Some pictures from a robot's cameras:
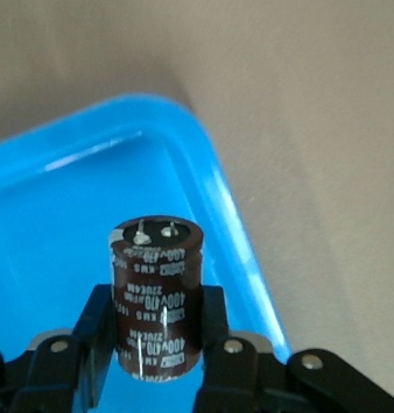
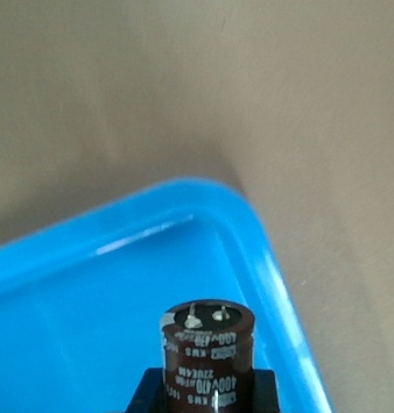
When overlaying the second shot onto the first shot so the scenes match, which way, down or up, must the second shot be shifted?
Up
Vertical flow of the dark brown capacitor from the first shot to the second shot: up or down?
Down
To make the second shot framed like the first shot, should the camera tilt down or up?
Down
